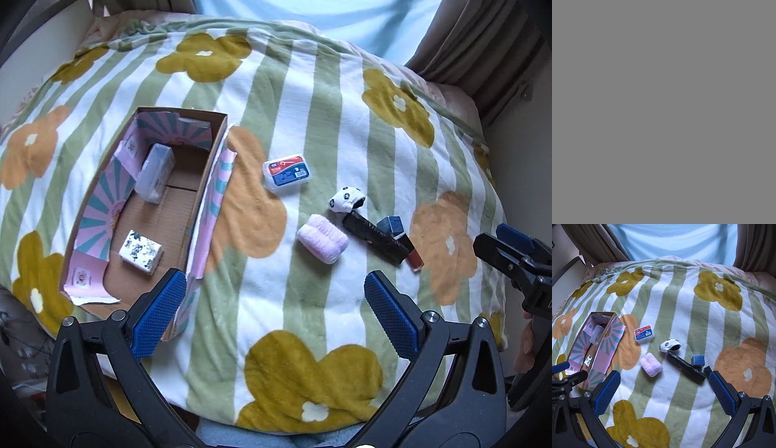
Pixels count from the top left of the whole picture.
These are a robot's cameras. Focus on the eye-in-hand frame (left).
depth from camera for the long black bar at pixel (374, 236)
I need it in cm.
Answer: About 30.6 centimeters.
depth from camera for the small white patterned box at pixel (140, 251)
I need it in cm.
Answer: About 24.3 centimeters.
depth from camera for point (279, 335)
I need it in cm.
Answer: About 24.5 centimeters.
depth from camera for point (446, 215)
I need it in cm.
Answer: About 33.2 centimeters.
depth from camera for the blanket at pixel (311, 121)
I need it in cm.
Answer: About 36.5 centimeters.
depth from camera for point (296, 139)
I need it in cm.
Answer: About 35.5 centimeters.
